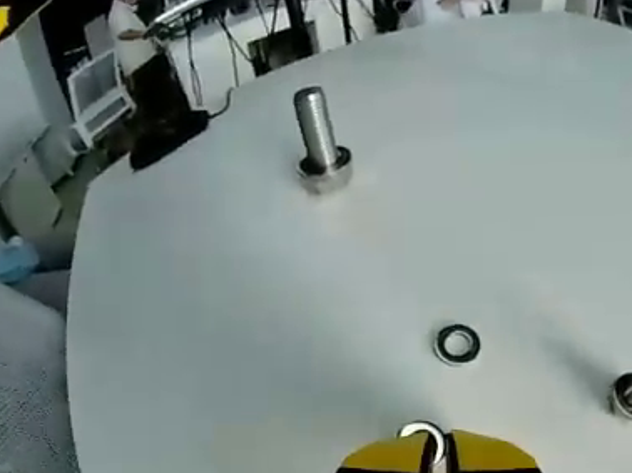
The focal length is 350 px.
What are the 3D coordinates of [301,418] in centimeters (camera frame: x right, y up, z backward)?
(-1.0, -7.2, -13.0)

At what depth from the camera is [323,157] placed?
219 mm

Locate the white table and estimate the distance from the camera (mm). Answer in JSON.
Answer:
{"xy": [567, 164], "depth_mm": 191}

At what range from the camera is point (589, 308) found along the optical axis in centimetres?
11.9

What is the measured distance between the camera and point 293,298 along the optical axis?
0.578 feet

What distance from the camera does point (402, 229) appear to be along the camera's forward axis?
188 millimetres

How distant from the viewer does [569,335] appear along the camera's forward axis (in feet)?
0.377

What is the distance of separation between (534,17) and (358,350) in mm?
838

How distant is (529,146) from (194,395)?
26.2 centimetres

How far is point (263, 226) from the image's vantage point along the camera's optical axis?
22.6 centimetres

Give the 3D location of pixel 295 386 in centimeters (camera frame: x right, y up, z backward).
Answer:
(-1.2, -6.3, -14.1)

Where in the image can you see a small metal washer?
[438,443]

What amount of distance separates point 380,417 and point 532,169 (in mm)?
180

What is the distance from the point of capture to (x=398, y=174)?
224 millimetres

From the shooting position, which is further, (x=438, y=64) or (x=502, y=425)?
(x=438, y=64)

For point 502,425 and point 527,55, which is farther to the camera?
point 527,55

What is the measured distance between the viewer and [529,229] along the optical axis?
0.161 meters

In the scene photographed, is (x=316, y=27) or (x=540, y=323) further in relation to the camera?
(x=316, y=27)

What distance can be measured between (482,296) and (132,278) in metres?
0.234
